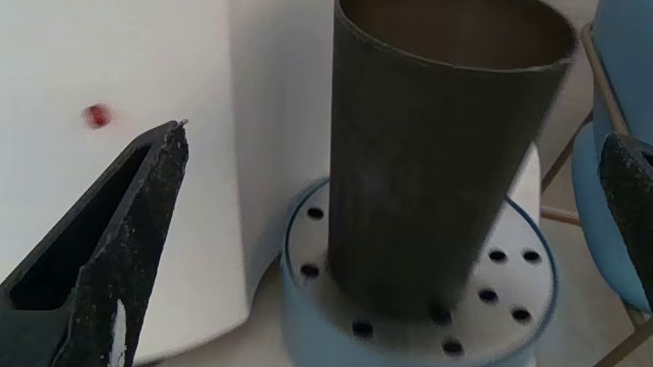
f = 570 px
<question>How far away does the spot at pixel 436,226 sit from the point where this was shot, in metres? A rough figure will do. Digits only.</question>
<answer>0.21</answer>
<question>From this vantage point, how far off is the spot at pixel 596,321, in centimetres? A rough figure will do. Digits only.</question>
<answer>124</answer>
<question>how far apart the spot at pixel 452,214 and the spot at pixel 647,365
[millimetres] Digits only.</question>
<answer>1192</answer>
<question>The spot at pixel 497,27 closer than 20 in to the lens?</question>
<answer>Yep.</answer>
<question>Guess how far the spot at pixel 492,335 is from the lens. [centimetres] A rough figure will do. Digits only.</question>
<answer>23</answer>
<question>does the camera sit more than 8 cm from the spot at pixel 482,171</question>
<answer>Yep.</answer>
